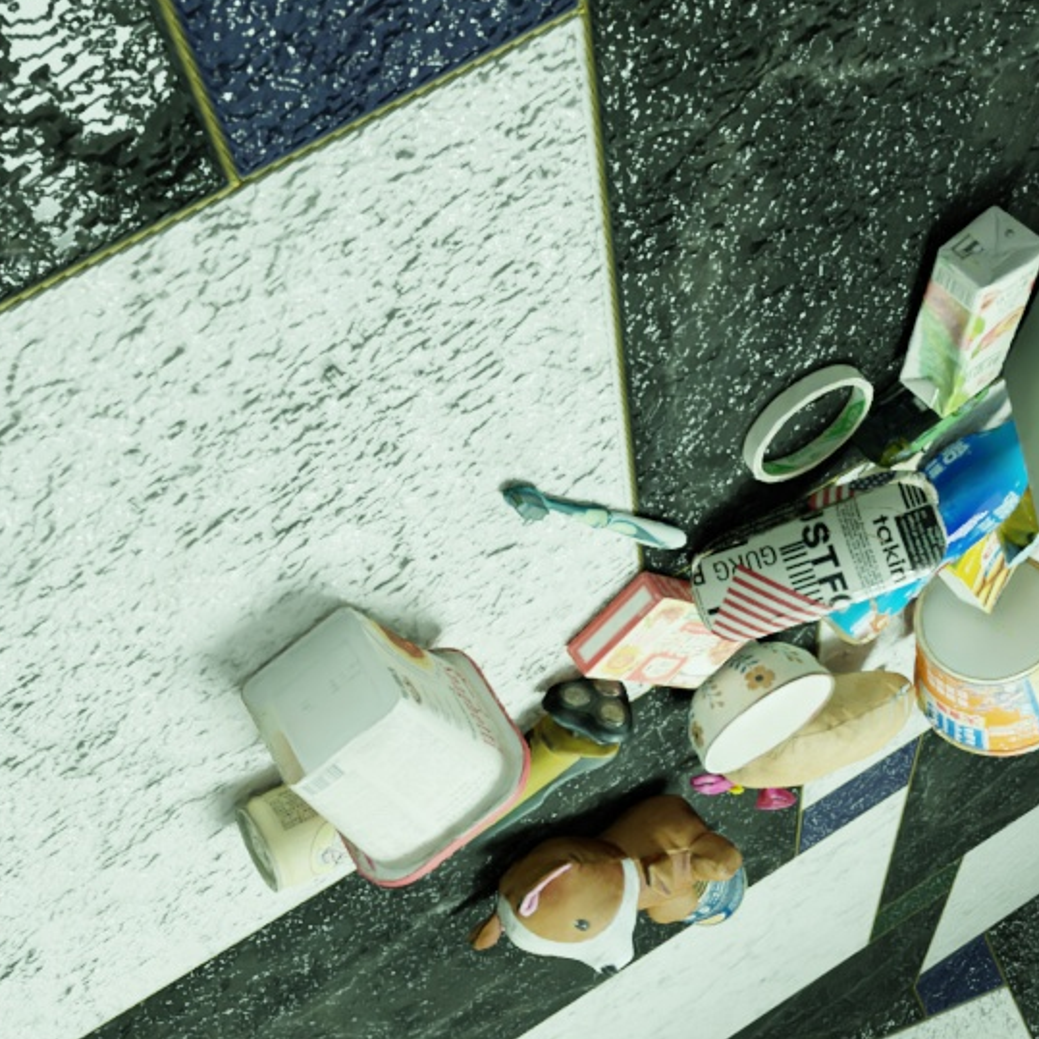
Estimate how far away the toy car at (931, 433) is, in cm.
109.1
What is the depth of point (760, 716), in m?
1.258
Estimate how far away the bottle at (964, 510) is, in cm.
122.2
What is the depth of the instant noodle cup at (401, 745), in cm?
94.8
